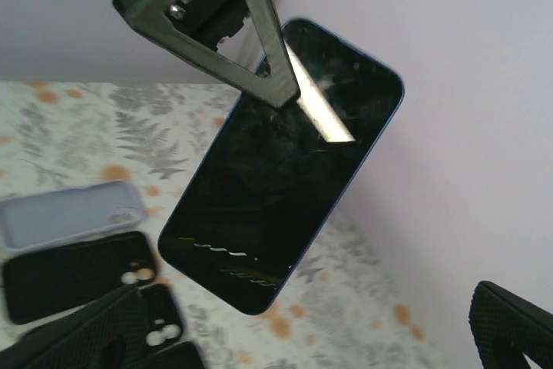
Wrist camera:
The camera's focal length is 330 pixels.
1. Please report the distance between the fingertips and the phone seen at <286, 155>. Answer in inches. Digits only.
3.4
